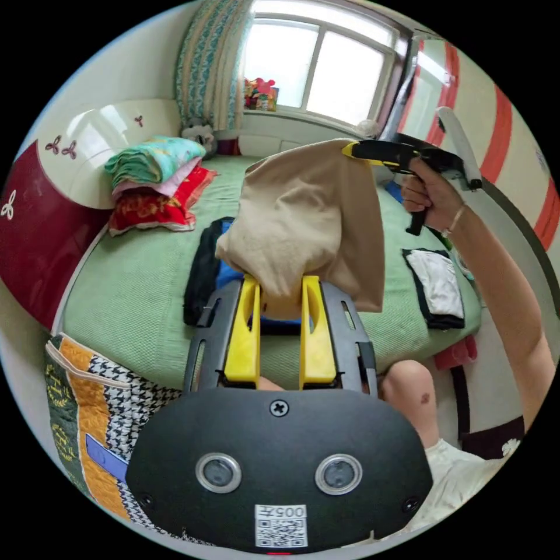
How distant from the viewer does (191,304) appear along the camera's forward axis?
0.342 meters

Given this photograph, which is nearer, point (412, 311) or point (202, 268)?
point (202, 268)

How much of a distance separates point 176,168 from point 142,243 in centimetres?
35.4

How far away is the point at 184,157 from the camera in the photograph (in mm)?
543

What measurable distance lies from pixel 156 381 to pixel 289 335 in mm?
365

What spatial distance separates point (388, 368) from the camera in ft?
1.391

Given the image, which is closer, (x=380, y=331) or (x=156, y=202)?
(x=380, y=331)

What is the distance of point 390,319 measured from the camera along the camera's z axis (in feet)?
1.510

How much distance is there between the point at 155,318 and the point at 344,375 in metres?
0.451

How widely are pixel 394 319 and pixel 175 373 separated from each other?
64.9 cm

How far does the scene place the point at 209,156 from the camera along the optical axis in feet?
3.447

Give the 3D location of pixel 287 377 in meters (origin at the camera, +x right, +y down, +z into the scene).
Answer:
(0.012, 0.225, 0.356)

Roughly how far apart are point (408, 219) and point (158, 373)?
167.6 cm

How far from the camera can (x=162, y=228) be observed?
533mm

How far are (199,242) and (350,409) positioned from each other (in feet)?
1.959

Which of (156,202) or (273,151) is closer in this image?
(156,202)

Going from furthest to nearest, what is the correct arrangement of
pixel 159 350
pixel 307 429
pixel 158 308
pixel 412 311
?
1. pixel 412 311
2. pixel 158 308
3. pixel 159 350
4. pixel 307 429

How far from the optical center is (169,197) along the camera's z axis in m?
0.517

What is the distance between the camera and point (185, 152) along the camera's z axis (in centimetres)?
54.0

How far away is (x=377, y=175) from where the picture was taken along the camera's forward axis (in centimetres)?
143.4

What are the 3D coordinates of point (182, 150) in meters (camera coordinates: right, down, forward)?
(-0.462, -0.614, 0.519)

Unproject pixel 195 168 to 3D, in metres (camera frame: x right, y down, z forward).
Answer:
(-0.500, -0.659, 0.717)

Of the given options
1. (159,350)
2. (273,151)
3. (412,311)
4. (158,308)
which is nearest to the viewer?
(159,350)
